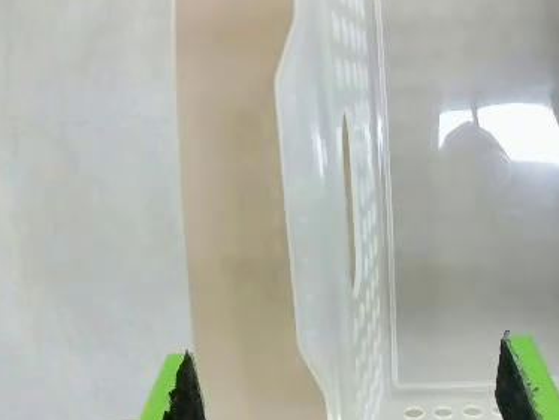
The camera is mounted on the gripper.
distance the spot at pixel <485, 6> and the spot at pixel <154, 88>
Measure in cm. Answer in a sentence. As the crow flies, the spot at pixel <485, 6> to the spot at pixel <154, 88> is 97.7 cm.
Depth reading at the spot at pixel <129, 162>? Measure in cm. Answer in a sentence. The scene depth at the spot at pixel <129, 162> is 112.4 cm.
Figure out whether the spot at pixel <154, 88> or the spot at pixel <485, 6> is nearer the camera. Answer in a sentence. Checking the spot at pixel <485, 6> against the spot at pixel <154, 88>, the one with less depth is the spot at pixel <485, 6>.
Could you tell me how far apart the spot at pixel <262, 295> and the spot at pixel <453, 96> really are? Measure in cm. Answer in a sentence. The segment joining the spot at pixel <262, 295> and the spot at pixel <453, 96> has a length of 11.1 cm.
